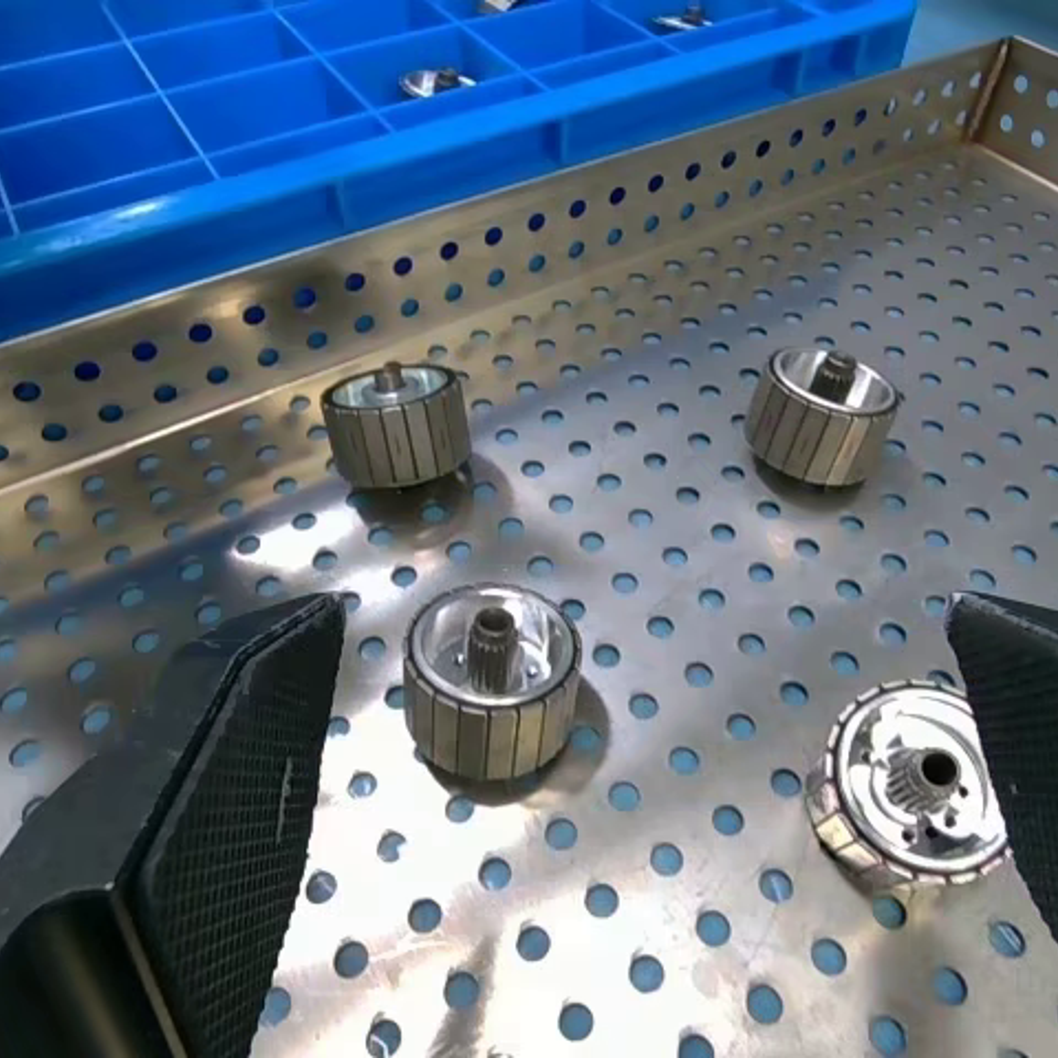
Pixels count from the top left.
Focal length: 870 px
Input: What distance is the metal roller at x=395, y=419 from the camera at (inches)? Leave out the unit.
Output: 8.3
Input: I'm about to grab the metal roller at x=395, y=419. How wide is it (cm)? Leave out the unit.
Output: 3.4
